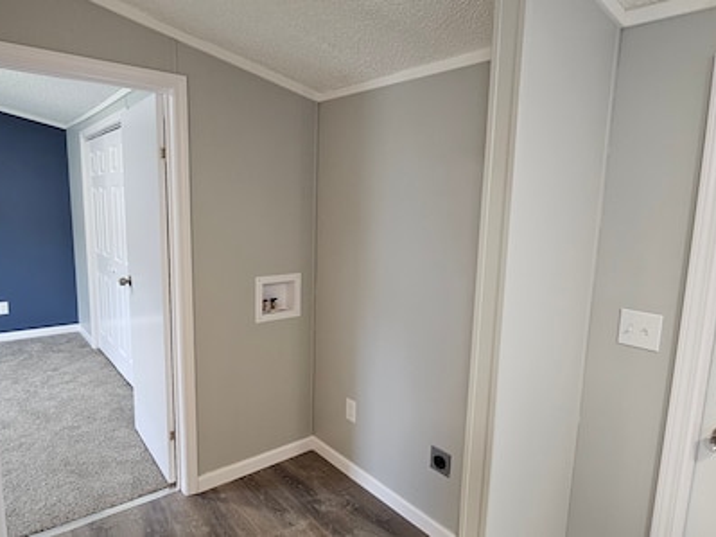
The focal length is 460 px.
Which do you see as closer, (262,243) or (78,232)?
(262,243)

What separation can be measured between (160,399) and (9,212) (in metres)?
3.37

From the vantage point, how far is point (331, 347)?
2571mm

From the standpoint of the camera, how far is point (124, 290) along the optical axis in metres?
3.44

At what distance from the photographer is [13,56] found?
163 cm

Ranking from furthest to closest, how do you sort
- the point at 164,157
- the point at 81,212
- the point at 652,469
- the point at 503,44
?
1. the point at 81,212
2. the point at 164,157
3. the point at 652,469
4. the point at 503,44

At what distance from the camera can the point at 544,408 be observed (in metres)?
1.51

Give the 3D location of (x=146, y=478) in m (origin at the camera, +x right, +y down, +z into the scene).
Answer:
(-1.12, 1.11, 2.40)

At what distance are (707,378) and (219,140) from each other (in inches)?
82.0

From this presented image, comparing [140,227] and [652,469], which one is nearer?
[652,469]

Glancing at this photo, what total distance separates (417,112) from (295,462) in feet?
6.52

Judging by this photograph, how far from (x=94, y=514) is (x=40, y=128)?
156 inches

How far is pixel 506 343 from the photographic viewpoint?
129cm

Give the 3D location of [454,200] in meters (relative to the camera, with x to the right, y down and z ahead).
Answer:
(0.39, -0.28, 1.89)

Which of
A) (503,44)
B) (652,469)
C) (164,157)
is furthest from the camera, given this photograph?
(164,157)

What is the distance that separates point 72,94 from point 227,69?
1837mm

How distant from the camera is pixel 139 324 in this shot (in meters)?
2.61

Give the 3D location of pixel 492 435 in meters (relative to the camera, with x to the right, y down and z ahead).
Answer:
(0.38, 0.47, 1.31)

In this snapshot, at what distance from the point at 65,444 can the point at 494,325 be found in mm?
2723

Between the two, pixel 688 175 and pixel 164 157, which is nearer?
pixel 688 175

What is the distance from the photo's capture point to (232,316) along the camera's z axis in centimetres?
233

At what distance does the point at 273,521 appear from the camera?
2150 millimetres

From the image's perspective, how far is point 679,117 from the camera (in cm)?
139
